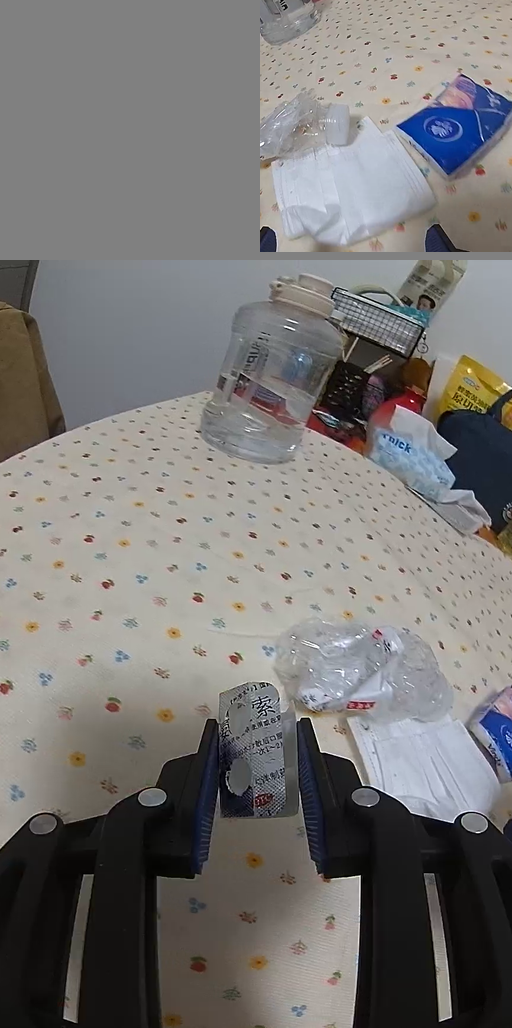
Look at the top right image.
> How far from the blue tissue packet near [459, 126] is the white face mask near [349, 189], in cm? Return JSON.
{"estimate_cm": 8.3}
> Not the length, the width: how wide is the white face mask near [349, 189], in cm? Return JSON.
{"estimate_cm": 10.1}
> From this vantage point, how far off is the blue tissue packet near [459, 126], in cm? Return JSON.
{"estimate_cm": 14.1}
> Tell me the distance from the viewpoint to the white face mask near [349, 189]. Use cm. Return JSON.
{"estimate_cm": 16.3}
